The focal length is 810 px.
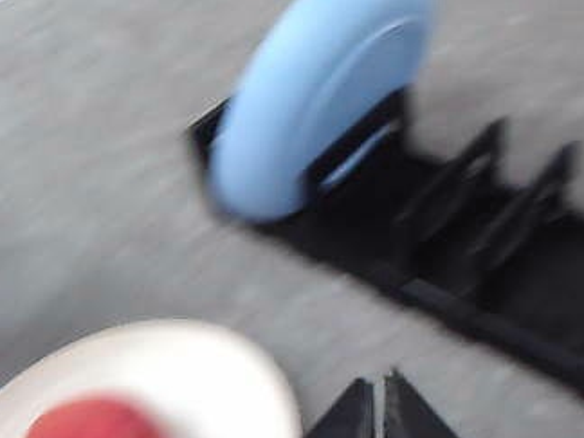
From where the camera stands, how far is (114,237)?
0.616m

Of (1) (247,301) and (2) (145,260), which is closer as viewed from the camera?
(1) (247,301)

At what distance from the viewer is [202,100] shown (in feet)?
2.382

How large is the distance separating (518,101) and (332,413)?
561mm

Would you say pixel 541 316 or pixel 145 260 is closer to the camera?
pixel 541 316

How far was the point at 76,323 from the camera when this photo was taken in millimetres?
559

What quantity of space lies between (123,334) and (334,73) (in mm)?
205

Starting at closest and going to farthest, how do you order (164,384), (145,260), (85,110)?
(164,384) < (145,260) < (85,110)

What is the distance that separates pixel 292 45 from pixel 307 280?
0.569 feet

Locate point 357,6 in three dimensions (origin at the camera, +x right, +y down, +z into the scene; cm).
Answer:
(3.6, -11.7, 44.7)

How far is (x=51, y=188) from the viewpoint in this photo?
2.211ft

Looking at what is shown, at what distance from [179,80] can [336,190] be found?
10.79 inches

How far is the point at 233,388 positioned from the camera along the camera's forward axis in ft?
1.569

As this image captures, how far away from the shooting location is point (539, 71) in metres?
0.659

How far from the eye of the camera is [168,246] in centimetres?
59.7

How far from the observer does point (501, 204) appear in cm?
54.1

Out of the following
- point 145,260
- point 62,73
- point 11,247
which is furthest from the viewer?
point 62,73

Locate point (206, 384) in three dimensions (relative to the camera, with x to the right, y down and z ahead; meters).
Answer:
(-0.050, 0.097, 0.486)

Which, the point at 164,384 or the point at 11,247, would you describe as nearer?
the point at 164,384

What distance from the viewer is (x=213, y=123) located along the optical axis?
56.6cm

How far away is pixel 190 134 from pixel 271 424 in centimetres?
20.9

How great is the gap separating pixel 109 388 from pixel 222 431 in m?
0.079

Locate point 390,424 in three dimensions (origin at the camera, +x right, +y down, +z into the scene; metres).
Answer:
(0.014, 0.029, 0.115)
